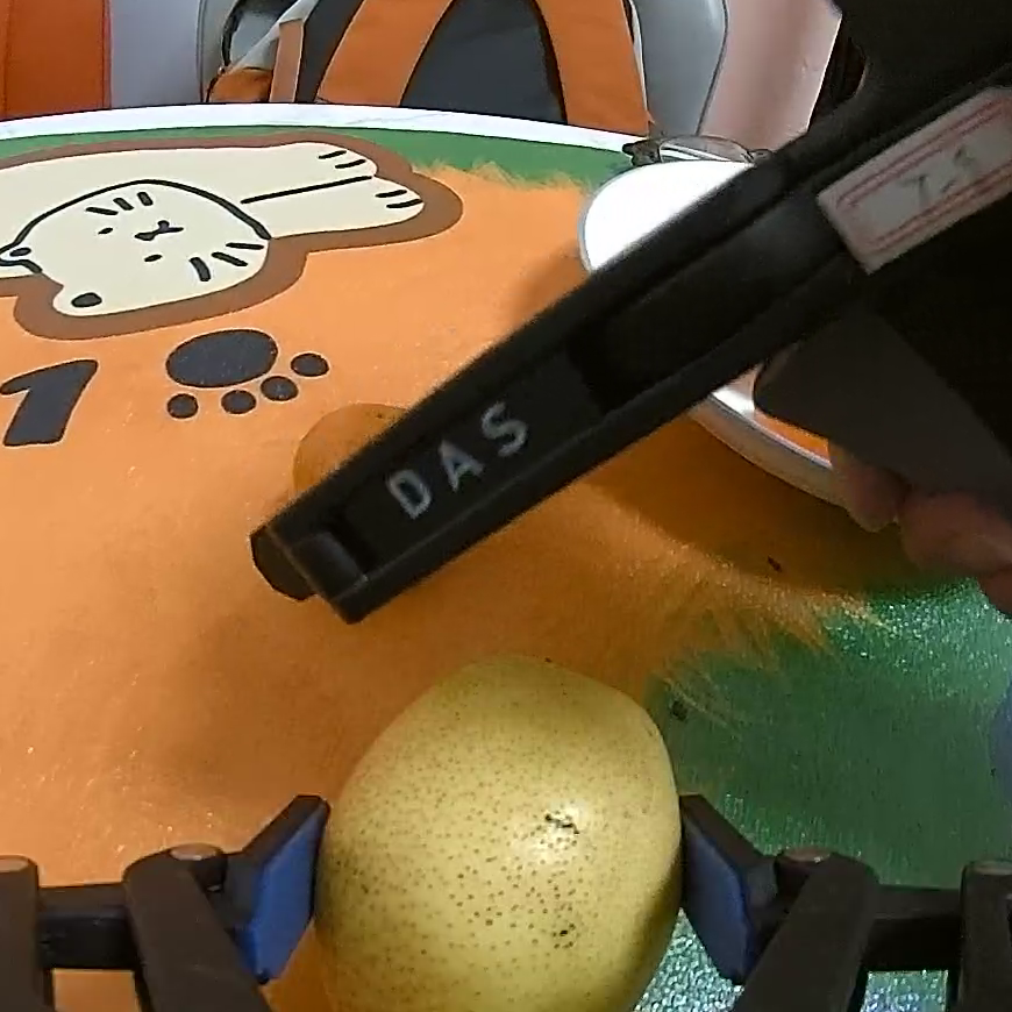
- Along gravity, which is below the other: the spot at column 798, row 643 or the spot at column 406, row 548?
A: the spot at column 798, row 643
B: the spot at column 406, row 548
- A
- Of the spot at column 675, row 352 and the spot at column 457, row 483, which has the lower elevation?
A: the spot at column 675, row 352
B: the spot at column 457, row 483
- B
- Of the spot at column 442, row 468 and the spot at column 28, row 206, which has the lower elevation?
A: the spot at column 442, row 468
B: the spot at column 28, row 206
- B
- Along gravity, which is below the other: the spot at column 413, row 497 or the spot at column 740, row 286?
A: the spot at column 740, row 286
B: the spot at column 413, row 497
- B
